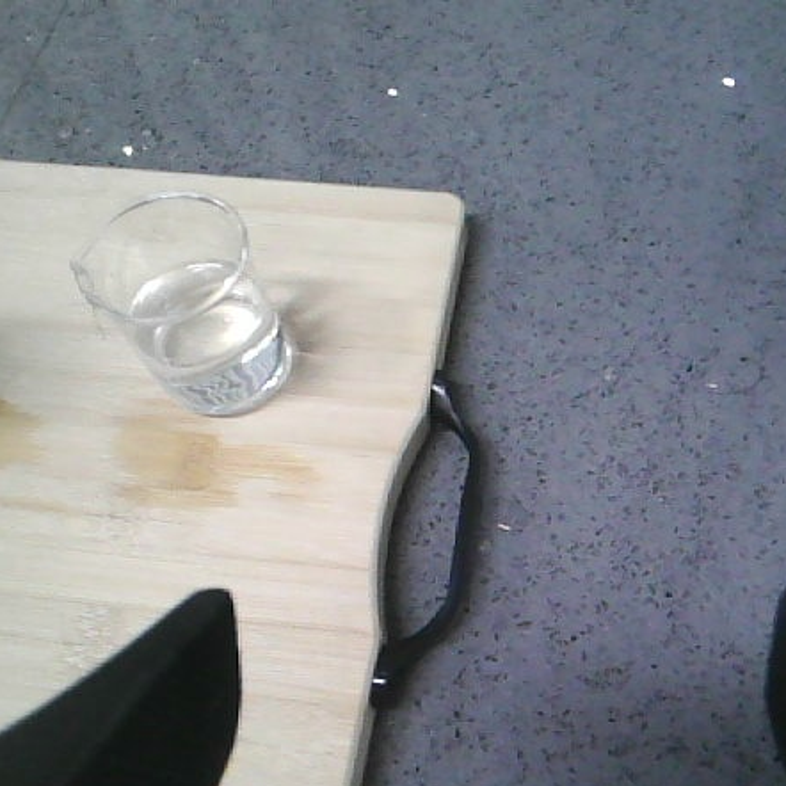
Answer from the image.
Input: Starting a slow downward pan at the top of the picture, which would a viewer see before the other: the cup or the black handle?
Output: The cup.
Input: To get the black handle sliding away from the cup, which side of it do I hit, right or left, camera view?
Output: Left.
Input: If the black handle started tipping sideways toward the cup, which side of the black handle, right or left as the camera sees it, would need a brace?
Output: Left.
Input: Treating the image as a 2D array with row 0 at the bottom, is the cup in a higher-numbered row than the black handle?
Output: Yes.
